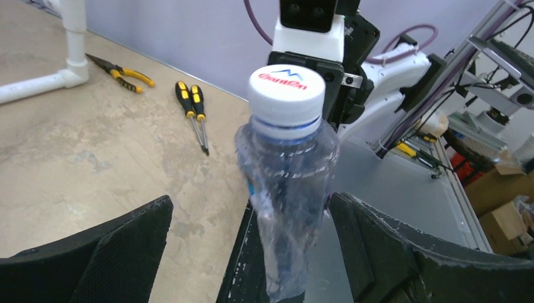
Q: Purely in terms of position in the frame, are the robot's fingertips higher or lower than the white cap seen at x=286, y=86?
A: lower
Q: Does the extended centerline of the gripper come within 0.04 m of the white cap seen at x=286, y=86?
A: nope
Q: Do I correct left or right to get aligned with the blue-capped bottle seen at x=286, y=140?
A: right
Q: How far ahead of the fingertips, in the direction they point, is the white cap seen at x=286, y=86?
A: ~0.005 m
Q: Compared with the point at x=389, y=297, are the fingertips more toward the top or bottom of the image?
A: top
